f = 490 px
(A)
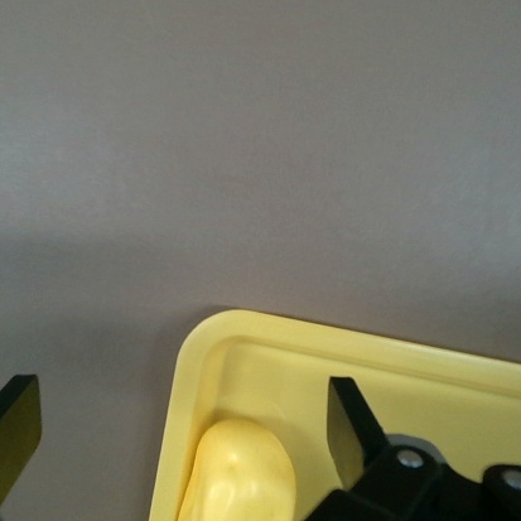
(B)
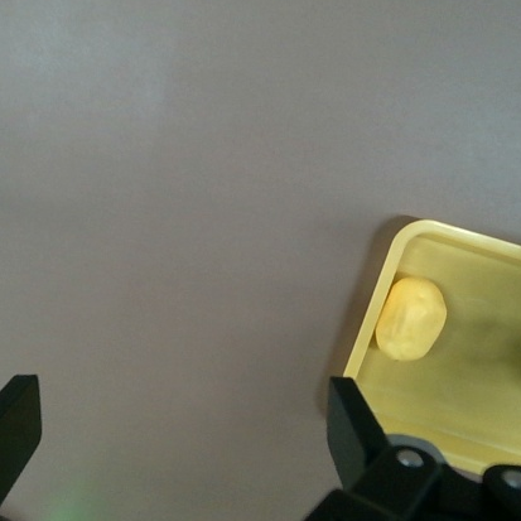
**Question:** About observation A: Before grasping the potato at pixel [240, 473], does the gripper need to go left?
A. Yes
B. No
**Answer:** B

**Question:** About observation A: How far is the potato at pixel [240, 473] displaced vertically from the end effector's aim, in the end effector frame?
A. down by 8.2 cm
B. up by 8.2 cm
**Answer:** A

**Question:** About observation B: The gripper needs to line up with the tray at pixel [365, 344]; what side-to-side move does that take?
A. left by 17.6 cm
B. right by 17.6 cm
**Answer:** B

